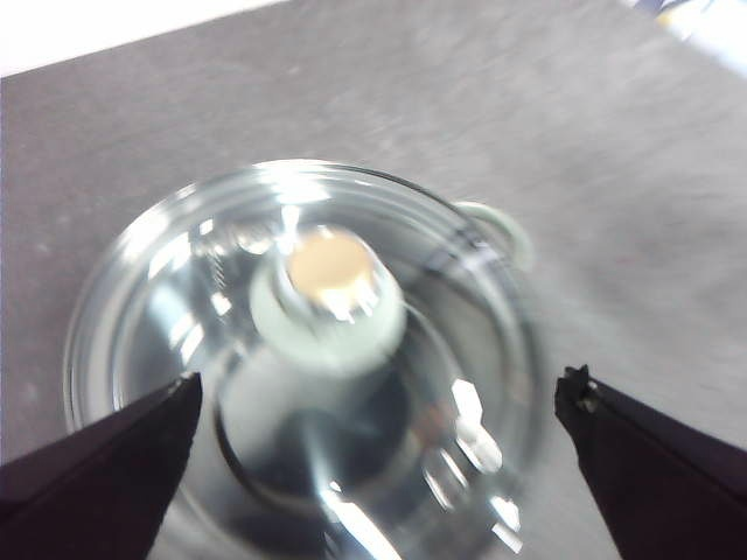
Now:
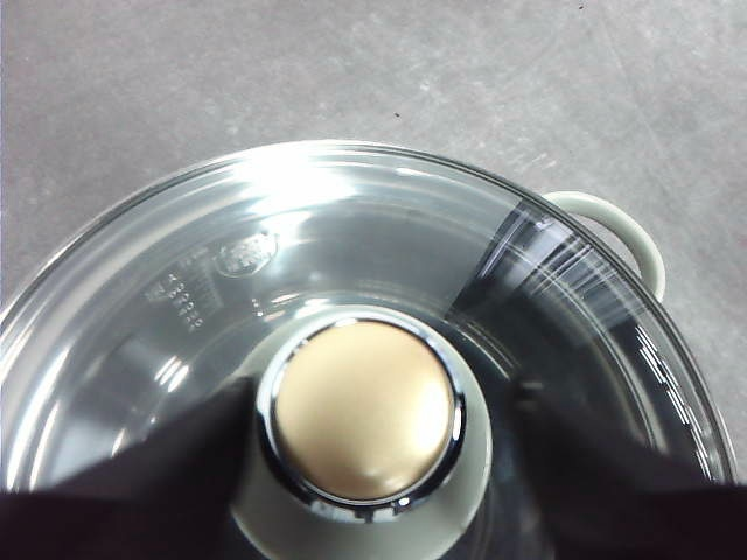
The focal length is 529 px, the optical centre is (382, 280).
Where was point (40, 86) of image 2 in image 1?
[93, 130]
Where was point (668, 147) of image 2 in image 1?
[565, 193]
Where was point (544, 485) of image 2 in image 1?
on the gripper
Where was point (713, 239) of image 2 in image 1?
[596, 258]
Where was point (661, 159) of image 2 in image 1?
[560, 201]
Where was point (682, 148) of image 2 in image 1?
[576, 194]
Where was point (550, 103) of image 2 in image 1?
[479, 159]
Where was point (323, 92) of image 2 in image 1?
[309, 144]
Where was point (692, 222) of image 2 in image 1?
[581, 245]
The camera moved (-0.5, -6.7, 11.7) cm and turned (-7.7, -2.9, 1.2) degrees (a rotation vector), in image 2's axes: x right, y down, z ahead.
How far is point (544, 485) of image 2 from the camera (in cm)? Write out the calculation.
Same point in image 1: it moves with the camera, so can't triangulate
Estimated depth ≈ 10.7 cm
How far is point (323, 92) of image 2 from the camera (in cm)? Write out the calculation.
Same point in image 1: (309, 144)
Lens distortion: small
Without the rotation = (309, 144) rotated by (7.7, 2.9, -1.2) degrees = (330, 67)
Disparity in y = 67 - 92 = -25 px
Pixels from centre = 67 - 280 = -213 px
Depth = (focal length * move down - pixels from centre * move ahead) / disparity = (529 * (-6.7) - (-213) * 11.7) / (-25) = (-3544.3 - (-2492.1)) / (-25) = -1052.2 / (-25) = 42.1 cm
